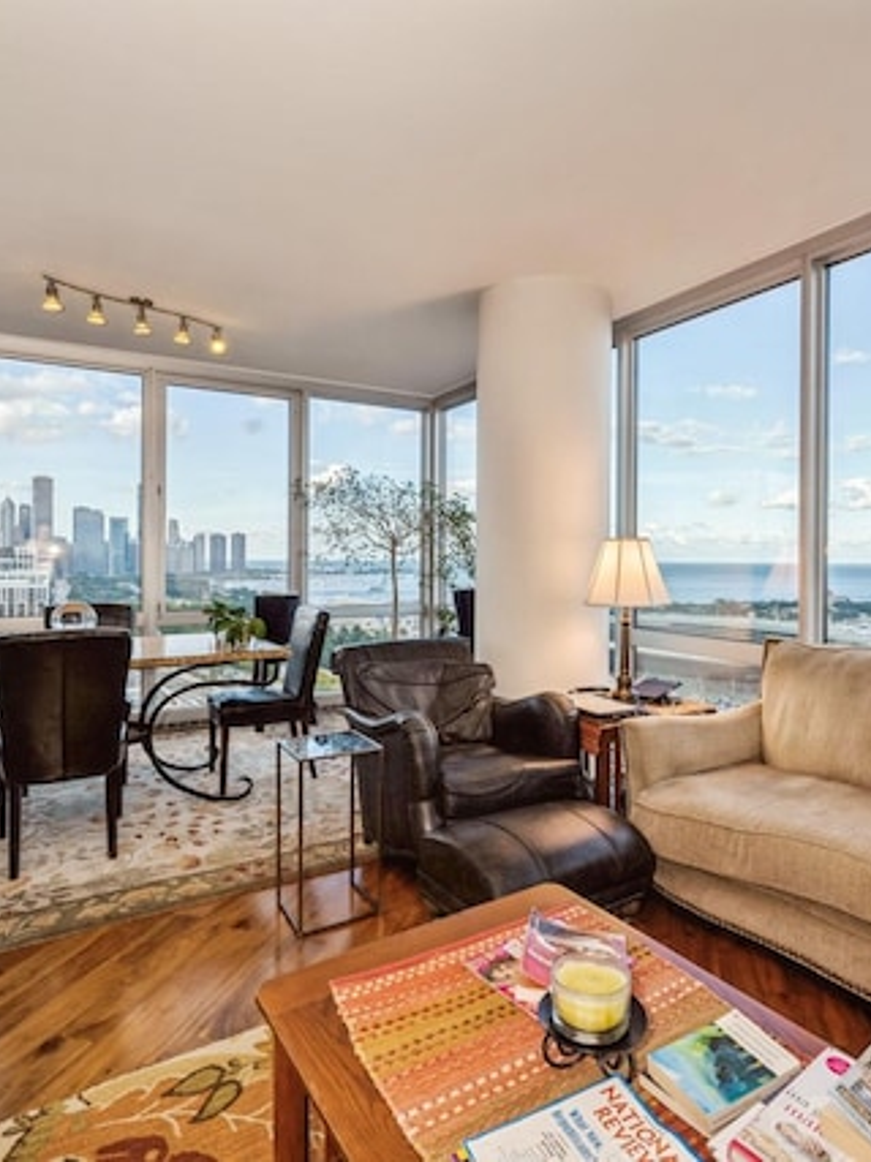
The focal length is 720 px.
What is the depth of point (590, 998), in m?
1.175
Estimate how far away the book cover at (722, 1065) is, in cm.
111.2
